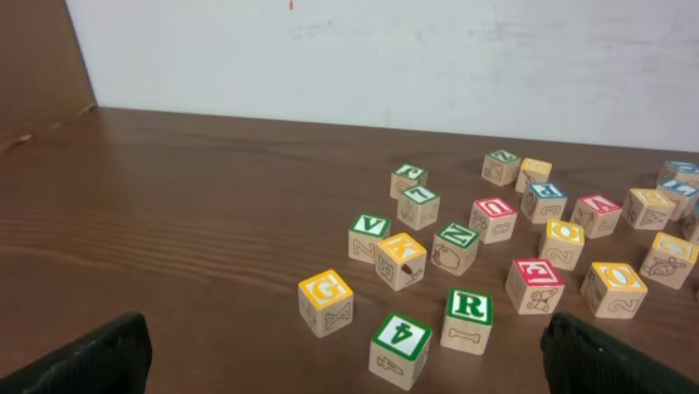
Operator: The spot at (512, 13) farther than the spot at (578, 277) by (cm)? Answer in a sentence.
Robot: Behind the spot at (578, 277), at a greater camera distance, sits the spot at (512, 13), by 16 cm.
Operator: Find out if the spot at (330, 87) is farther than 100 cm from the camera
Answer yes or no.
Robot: no
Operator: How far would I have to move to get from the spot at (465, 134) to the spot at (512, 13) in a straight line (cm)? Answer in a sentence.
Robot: The spot at (465, 134) and the spot at (512, 13) sit about 17 cm from each other.
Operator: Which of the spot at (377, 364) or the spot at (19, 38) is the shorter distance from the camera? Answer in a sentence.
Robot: Weighing the spot at (377, 364) against the spot at (19, 38) for camera distance, the nearer is the spot at (377, 364).
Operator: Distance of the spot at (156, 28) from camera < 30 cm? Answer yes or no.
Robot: no
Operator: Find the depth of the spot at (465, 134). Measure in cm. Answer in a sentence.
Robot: The depth at the spot at (465, 134) is 60 cm.
